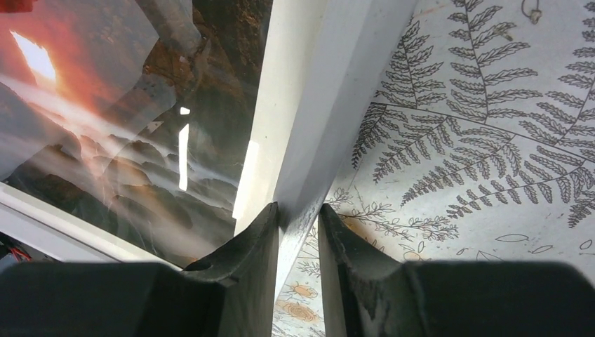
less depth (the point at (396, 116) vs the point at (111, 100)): The point at (396, 116).
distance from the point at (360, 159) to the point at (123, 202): 0.198 meters.
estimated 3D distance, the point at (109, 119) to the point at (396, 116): 0.164 meters.
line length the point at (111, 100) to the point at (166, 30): 0.065 meters.
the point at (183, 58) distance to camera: 0.135 meters.
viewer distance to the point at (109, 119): 0.180 meters.
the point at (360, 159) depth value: 0.140 meters.
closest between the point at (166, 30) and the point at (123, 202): The point at (166, 30).
